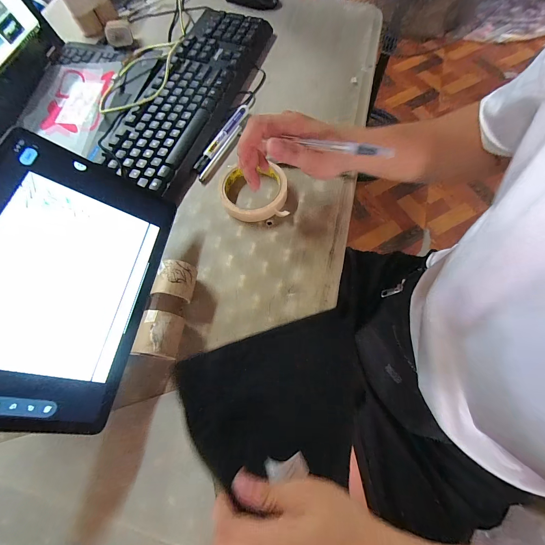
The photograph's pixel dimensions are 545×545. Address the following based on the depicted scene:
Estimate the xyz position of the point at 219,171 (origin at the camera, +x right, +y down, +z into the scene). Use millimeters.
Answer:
(-79, -151, 400)

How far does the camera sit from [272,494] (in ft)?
0.684

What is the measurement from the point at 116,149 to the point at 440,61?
6.216 feet

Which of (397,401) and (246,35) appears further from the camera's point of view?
(246,35)

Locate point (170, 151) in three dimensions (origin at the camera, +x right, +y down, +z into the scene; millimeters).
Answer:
(-147, -174, 386)

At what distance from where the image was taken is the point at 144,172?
1.236 ft

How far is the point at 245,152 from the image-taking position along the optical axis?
0.868ft

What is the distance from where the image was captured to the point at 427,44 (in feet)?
4.793

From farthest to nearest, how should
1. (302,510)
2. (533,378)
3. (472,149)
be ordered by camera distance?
(472,149), (533,378), (302,510)

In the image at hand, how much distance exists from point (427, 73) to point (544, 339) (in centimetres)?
185.3

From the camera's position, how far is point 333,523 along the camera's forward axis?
0.193 metres

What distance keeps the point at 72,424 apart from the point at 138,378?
0.217 ft

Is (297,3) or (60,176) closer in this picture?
(60,176)

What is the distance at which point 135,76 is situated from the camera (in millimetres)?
464

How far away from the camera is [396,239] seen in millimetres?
1125

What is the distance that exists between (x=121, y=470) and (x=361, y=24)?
30.95 inches

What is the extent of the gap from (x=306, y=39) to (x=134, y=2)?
371 millimetres

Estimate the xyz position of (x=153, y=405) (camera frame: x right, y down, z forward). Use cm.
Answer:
(-12.2, 13.5, 27.8)

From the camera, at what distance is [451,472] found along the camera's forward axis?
0.396 metres

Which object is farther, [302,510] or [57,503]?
[57,503]

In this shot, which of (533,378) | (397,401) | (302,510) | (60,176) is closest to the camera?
(302,510)

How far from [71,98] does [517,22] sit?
2.206m

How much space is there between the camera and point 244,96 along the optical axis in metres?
0.452
